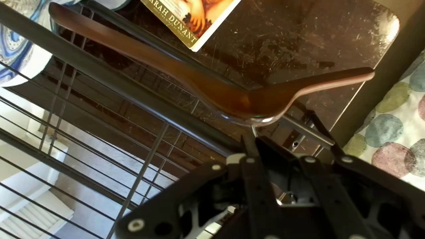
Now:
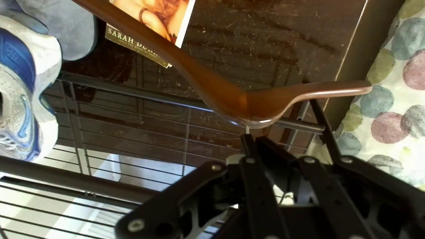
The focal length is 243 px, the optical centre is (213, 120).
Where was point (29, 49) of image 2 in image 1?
out of view
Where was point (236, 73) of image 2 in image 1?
[250, 83]
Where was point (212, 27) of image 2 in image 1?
[245, 31]
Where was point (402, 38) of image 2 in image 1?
[375, 128]
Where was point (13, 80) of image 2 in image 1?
out of view
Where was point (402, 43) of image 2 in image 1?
[374, 132]
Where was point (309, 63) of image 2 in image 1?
[319, 96]
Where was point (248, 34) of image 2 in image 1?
[275, 49]
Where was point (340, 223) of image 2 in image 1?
on the gripper
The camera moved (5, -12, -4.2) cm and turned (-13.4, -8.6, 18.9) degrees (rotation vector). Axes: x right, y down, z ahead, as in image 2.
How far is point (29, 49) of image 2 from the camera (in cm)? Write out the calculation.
Match in image 1: out of view, so can't triangulate
Depth by eye ≈ 29.4 cm
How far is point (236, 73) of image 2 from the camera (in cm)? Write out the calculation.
Match in image 1: (250, 83)
Lens distortion: small
Without the rotation = (250, 83) rotated by (13.4, 8.6, -18.9) degrees = (266, 2)
Parallax in y = 2 − 73 = -71 px
Pixels from centre = 2 − 120 = -118 px
Depth = (focal length × move down − pixels from centre × move ahead) / parallax = (243 × (-12) − (-118) × (-4.2)) / (-71) = (-2916 − 495.6) / (-71) = -3411.6 / (-71) = 48.1 cm
